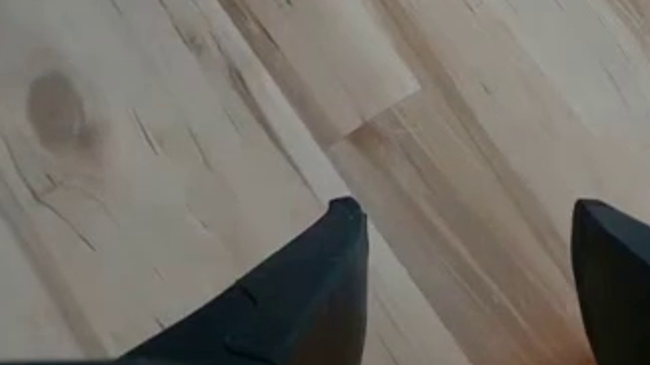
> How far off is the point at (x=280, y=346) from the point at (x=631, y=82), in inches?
8.7 inches.
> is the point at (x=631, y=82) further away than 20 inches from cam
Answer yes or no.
No.
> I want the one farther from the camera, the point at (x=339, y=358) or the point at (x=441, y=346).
The point at (x=441, y=346).
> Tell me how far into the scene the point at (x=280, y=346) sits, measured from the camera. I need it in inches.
2.5 inches.
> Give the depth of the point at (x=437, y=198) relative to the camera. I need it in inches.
8.8 inches.
